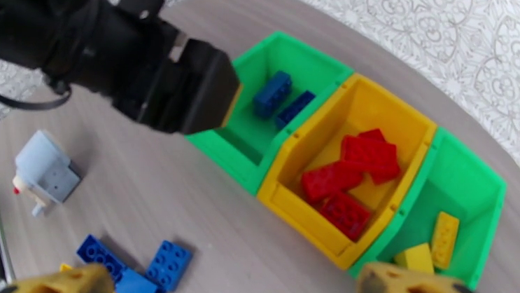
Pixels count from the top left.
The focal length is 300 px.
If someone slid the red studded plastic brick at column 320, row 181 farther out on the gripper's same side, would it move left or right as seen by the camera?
right

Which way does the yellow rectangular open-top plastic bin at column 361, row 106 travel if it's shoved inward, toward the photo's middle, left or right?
left

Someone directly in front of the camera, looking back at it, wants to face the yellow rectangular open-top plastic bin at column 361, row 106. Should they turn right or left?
left

